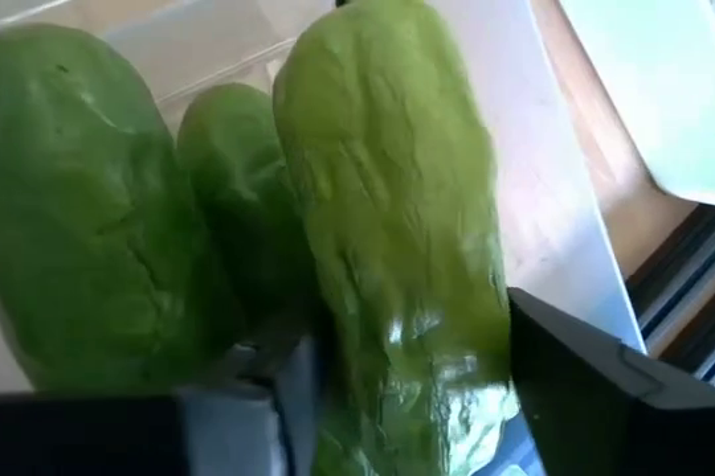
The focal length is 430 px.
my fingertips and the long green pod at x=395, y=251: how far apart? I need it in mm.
about 33 mm
